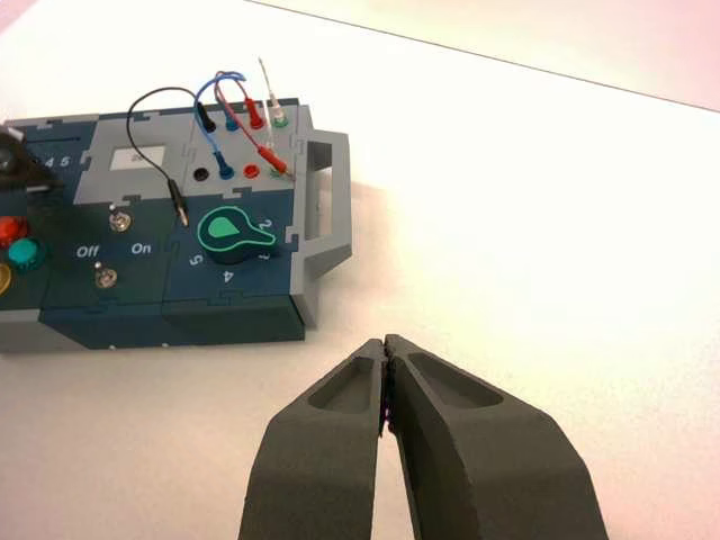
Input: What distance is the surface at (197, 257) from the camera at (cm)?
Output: 38.3 cm
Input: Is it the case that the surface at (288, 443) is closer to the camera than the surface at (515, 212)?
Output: yep
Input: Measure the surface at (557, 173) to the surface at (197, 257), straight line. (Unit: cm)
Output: 36.9 cm
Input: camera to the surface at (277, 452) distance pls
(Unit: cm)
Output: 7.3 cm
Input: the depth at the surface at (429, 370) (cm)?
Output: 11.0 cm
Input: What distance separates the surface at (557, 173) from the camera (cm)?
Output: 50.2 cm
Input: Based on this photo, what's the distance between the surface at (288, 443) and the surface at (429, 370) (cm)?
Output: 4.4 cm
